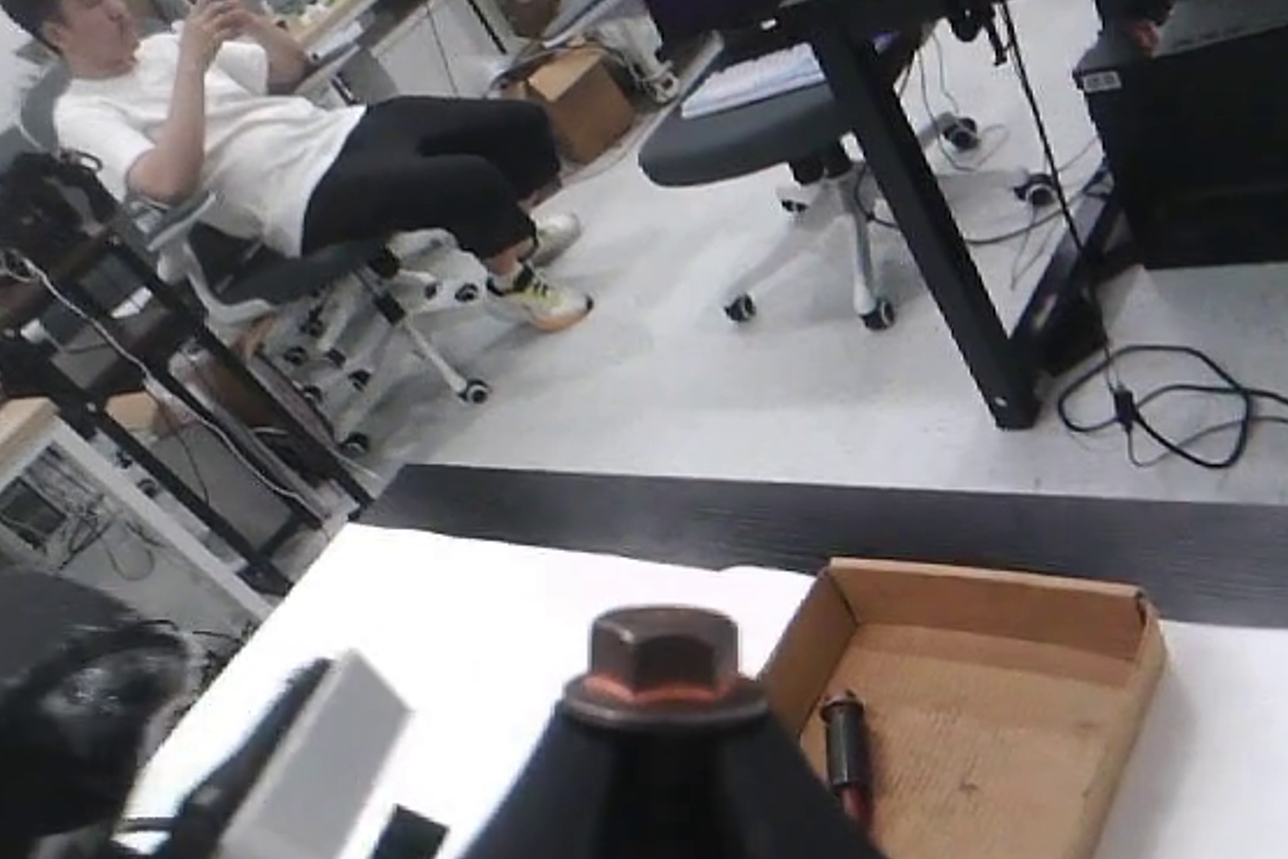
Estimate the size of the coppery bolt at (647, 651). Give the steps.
Actual size: about 1.4 cm
Opposite edges: (592, 651), (736, 651)
Apparent size = 736 - 592 = 144 px
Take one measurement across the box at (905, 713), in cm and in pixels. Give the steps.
Actual size: about 16.2 cm
Opposite edges: (769, 664), (1115, 791)
Apparent size = sqrt((1115 - 769)^2 + (791 - 664)^2) = 369 px
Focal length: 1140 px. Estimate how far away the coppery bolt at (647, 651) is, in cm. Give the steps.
Depth = focal length * actual size / apparent size = 1140 * 1.4 / 144 = 11.1 cm
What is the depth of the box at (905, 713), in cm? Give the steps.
Depth = focal length * actual size / apparent size = 1140 * 16.2 / 369 = 50.0 cm
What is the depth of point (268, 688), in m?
0.836
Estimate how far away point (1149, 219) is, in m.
1.764
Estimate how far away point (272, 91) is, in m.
2.729
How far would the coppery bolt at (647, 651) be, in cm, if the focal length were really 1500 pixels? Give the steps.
Depth = focal length * actual size / apparent size = 1500 * 1.4 / 144 = 14.6 cm
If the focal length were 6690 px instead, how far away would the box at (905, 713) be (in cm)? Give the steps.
Depth = focal length * actual size / apparent size = 6690 * 16.2 / 369 = 293.7 cm
